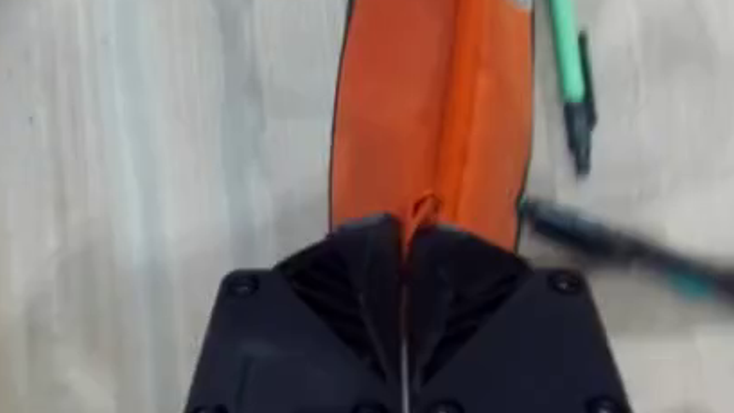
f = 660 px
Estimate the distance from the camera to pixel (x=560, y=239).
A: 29.3 centimetres
B: 17.3 centimetres
A
Checking: how far is pixel (x=585, y=76) from pixel (x=560, y=239)?
A: 7.6 centimetres
B: 34.9 centimetres
C: 3.5 centimetres
D: 16.2 centimetres
A
what is distance between pixel (x=169, y=158) and pixel (x=557, y=81)
A: 11.2 centimetres
B: 19.5 centimetres
B
So how far away from us is pixel (x=289, y=123) in this picture?
A: 32.6 centimetres
B: 19.6 centimetres
A
At what distance from the camera does pixel (x=557, y=81) appear?
A: 30.1 centimetres
B: 64.7 centimetres
A
At what distance from the camera does pixel (x=555, y=31) appear?
A: 29.6 centimetres
B: 42.2 centimetres
C: 60.2 centimetres
D: 20.8 centimetres
A
Depth to pixel (x=585, y=76), please.
A: 61.6 centimetres
B: 29.4 centimetres
B
